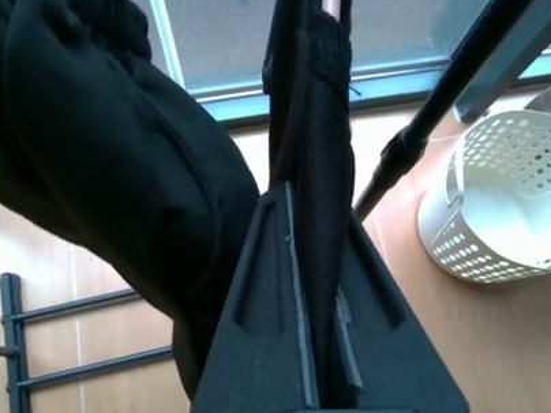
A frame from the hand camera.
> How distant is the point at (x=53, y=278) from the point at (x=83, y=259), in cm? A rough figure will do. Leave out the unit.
9
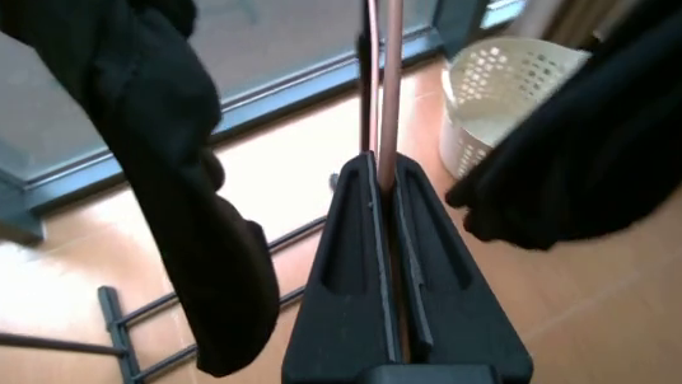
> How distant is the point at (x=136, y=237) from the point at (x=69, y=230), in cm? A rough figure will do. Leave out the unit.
23
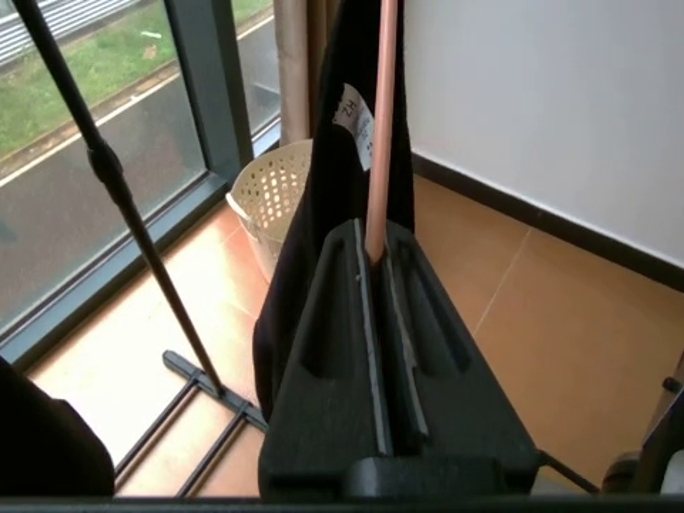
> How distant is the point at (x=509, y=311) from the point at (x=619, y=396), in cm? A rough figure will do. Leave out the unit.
36
